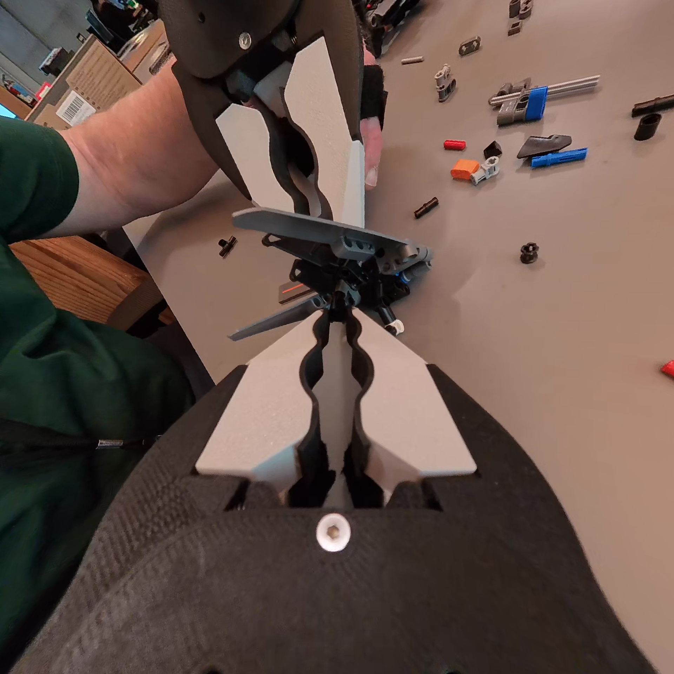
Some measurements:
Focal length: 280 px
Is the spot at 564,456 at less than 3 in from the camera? No.
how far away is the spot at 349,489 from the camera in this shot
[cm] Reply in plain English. From where the picture was taken, the spot at 349,489 is about 14.6 cm away.
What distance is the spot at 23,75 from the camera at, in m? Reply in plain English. The depth of the spot at 23,75 is 4.154 m.
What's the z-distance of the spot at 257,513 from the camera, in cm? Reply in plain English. Relative to the camera, the spot at 257,513 sits at a depth of 5.2 cm.
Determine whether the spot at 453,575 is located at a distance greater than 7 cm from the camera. No.
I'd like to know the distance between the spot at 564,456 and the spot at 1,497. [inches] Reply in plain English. The real-world distance between the spot at 564,456 and the spot at 1,497 is approximately 11.8 in.
